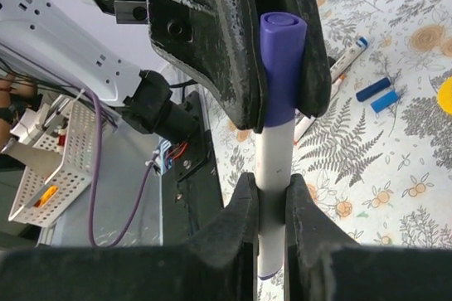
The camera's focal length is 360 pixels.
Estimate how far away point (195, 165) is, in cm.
57.9
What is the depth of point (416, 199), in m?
0.331
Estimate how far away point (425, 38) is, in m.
0.417
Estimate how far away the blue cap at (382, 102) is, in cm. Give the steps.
Physical span ≈ 3.0 cm
Edges: (373, 108), (397, 94)
Span in pixels = √((397 - 373)² + (108 - 94)²) = 28 px
Distance from the camera = focal length × physical span / span in pixels = 360 × 3.0 / 28 = 38.6 cm
